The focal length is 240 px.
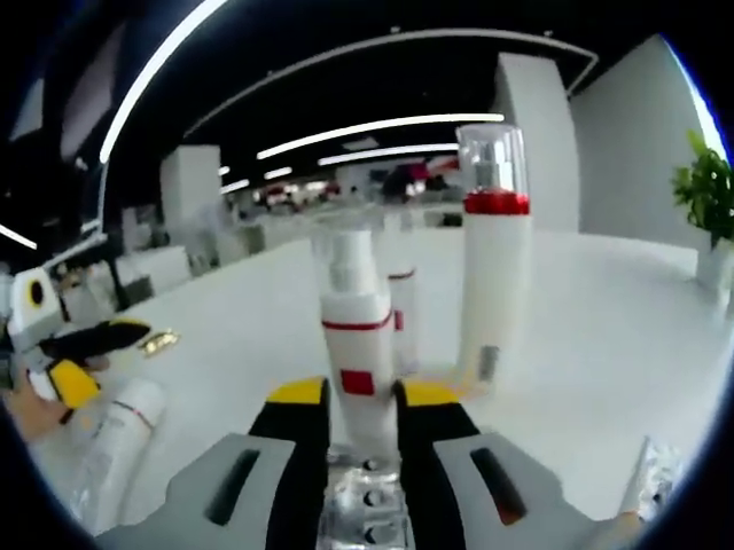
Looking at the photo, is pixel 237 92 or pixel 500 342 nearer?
pixel 500 342

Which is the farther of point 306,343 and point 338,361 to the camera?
point 306,343

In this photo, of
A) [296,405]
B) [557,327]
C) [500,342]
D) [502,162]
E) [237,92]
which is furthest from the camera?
[237,92]

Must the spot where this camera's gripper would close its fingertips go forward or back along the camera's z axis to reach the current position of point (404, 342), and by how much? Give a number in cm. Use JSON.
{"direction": "forward", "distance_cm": 3.5}

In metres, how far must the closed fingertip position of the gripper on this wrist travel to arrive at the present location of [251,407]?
0.109

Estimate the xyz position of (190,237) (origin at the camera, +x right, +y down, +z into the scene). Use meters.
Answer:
(-2.911, -0.612, 3.332)

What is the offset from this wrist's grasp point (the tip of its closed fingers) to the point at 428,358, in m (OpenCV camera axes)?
(0.044, 0.017, 0.068)

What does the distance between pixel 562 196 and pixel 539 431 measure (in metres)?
2.669

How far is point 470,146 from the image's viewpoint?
108mm

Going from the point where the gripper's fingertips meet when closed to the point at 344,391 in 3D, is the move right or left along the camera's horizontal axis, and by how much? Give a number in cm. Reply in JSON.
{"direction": "left", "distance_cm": 2.0}

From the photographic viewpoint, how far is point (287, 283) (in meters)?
0.432

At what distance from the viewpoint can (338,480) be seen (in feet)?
0.313

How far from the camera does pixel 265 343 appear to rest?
241 mm

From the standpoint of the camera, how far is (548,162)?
1.720 metres

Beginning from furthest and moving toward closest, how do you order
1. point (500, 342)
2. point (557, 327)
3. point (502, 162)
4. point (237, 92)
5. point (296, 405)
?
point (237, 92)
point (557, 327)
point (500, 342)
point (502, 162)
point (296, 405)

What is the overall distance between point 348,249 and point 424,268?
14.51 inches

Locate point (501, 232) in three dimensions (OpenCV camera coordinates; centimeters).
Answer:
(7.0, -2.1, 10.9)

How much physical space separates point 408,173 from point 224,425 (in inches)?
183.49

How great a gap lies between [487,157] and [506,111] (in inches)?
118.49

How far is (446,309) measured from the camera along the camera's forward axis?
0.902ft

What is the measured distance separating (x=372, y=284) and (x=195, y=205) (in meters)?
4.579

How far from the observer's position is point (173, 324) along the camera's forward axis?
288 millimetres

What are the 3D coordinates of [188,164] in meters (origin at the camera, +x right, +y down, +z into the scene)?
(-3.122, -1.956, 3.193)

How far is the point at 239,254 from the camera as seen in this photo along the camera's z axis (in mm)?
3256

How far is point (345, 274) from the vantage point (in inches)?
3.54

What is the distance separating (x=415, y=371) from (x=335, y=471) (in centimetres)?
10.3

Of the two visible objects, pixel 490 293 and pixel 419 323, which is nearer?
pixel 490 293
